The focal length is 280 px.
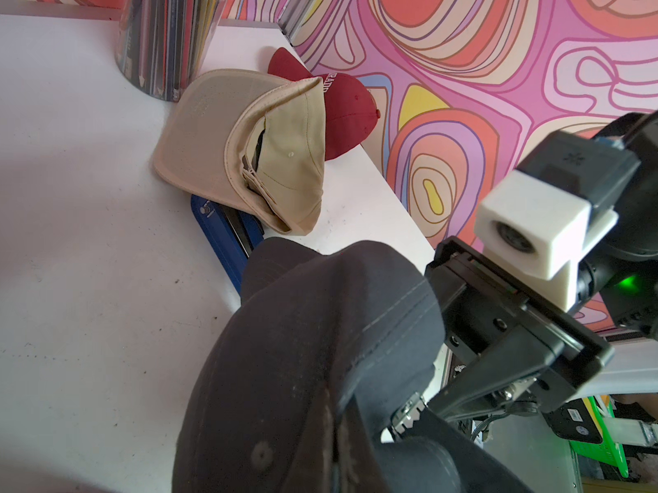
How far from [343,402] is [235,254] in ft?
0.84

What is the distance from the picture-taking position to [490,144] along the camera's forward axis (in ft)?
1.90

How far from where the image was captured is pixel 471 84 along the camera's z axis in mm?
547

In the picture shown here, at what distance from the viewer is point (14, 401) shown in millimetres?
190

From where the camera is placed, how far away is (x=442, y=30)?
0.53 meters

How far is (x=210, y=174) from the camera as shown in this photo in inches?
12.12

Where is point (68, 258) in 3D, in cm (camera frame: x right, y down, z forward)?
(-22.1, 0.9, 23.6)

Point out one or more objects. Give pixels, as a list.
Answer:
- metal buckle (406, 412)

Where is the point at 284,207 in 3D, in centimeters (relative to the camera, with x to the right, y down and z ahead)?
(-6.3, -5.1, 38.8)

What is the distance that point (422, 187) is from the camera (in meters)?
0.69

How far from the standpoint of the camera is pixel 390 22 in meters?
0.56

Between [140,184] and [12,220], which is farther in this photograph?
[140,184]

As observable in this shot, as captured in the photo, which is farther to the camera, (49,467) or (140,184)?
(140,184)

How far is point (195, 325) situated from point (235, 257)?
7.6cm

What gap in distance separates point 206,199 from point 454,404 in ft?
0.95

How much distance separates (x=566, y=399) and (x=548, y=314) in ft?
0.14

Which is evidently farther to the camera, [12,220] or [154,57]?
[154,57]

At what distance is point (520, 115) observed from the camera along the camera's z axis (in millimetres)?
533
